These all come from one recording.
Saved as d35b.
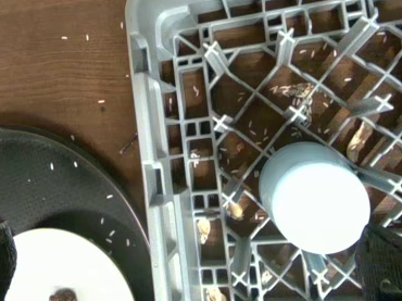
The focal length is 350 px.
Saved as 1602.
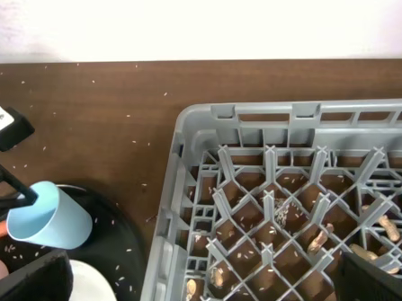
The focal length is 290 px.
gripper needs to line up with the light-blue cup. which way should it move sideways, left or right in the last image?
Left

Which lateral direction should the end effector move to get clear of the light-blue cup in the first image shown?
Left

